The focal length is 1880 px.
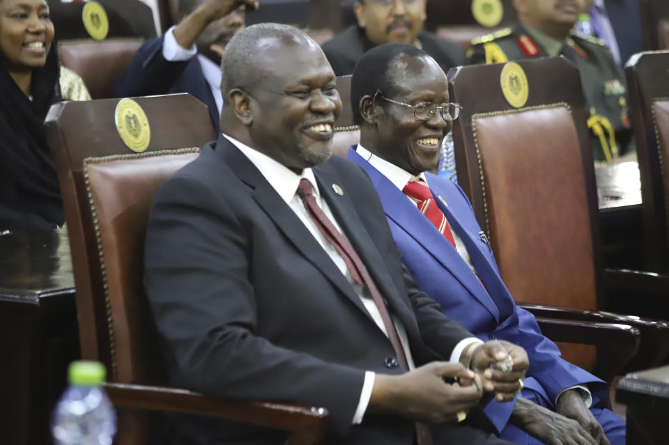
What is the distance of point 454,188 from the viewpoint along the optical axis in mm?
4113

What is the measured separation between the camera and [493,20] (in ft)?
31.9

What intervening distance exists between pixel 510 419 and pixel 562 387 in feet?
0.78

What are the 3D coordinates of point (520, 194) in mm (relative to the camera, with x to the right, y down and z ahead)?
(451, -68, 4574)

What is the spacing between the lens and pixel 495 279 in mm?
3770

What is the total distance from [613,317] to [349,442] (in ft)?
3.80

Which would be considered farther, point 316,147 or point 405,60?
point 405,60

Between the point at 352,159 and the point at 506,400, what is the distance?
935 mm

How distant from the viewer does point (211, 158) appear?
310 centimetres

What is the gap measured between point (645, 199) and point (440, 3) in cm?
459

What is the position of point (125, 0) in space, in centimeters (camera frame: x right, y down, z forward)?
(-81, -86, 728)

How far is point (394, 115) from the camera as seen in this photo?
3834mm

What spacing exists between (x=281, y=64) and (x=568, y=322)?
1037mm

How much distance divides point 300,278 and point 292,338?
95mm

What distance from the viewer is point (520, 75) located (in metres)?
4.71

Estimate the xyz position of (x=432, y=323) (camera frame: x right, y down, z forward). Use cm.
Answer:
(17, 18, 336)

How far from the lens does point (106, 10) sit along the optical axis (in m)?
7.09

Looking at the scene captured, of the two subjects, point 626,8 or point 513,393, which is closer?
point 513,393

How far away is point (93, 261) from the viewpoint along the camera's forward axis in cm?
307

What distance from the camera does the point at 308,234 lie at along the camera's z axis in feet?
10.0

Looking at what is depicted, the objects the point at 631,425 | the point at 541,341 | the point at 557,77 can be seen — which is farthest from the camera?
the point at 557,77

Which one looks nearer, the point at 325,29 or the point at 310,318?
the point at 310,318

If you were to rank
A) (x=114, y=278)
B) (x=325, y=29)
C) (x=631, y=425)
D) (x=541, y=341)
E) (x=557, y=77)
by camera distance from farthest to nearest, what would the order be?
(x=325, y=29), (x=557, y=77), (x=541, y=341), (x=114, y=278), (x=631, y=425)
